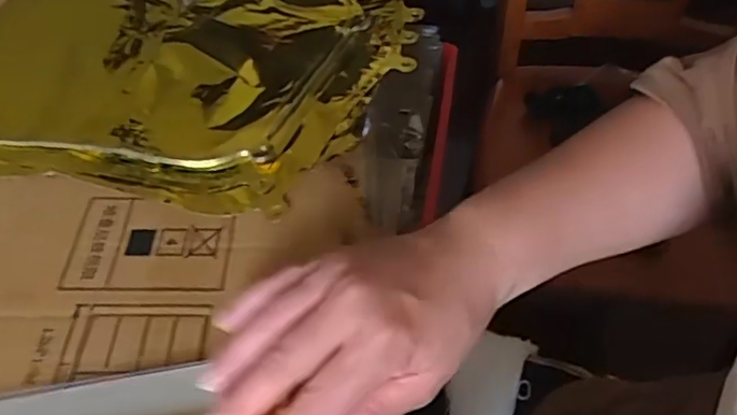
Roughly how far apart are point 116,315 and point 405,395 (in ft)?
0.535

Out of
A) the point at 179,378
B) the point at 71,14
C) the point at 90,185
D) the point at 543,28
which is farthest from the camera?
the point at 543,28

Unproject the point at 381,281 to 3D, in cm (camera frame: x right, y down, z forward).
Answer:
(0.6, 3.2, 29.6)

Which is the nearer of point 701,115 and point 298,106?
point 701,115

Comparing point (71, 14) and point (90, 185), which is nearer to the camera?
point (90, 185)

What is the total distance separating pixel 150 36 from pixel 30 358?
26.5 cm

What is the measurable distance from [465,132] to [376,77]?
664 millimetres

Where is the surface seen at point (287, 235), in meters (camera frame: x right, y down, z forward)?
(-0.048, 0.016, 0.393)

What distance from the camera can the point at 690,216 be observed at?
1.218 ft

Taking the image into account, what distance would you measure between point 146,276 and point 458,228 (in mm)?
177

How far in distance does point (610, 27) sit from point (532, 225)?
2.724ft

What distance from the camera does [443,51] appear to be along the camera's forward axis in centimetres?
88.2

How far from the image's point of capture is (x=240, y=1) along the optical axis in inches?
21.13

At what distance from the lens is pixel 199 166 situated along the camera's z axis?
16.39 inches

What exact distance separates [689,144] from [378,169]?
0.507 m

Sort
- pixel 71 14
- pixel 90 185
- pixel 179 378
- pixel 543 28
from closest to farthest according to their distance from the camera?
pixel 179 378 < pixel 90 185 < pixel 71 14 < pixel 543 28

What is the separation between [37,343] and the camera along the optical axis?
34.6cm

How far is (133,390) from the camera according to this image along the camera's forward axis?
1.076 feet

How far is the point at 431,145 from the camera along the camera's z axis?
895 mm

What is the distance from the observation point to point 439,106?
890mm

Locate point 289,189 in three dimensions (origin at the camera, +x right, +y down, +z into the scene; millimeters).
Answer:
(-49, -13, 409)

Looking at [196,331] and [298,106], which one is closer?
[196,331]

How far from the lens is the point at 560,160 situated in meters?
0.363
